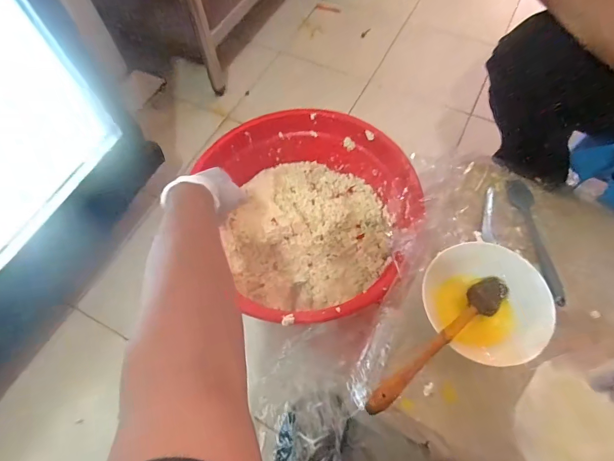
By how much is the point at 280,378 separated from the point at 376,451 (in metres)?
0.215

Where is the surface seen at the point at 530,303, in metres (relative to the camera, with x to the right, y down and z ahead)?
(0.279, 0.091, 0.449)

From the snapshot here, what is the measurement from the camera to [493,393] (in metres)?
0.441

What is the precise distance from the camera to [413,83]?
1.019 m

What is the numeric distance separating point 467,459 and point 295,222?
0.479 metres

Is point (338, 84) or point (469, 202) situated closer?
point (469, 202)

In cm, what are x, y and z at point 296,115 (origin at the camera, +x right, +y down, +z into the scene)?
(-2.1, -23.9, 74.6)

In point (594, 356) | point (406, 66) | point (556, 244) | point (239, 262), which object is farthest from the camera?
point (406, 66)

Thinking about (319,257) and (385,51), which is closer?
(319,257)

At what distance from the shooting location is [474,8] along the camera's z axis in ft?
3.493

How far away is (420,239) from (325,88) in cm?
69.8

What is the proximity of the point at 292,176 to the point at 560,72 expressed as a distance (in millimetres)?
508

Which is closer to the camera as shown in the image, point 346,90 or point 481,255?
point 481,255

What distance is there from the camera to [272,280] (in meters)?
0.744

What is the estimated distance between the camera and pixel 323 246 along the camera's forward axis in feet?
2.448

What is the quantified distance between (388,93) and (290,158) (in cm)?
42.5

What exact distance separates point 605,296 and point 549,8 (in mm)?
395

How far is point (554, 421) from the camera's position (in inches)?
16.88

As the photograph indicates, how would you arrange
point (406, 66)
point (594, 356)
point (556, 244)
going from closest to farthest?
point (594, 356) → point (556, 244) → point (406, 66)

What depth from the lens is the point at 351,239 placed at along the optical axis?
2.474ft

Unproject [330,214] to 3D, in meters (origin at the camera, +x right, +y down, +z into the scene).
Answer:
(0.050, -0.035, 0.766)

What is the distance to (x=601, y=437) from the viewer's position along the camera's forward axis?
42.0 cm

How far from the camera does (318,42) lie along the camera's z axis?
1.138 meters
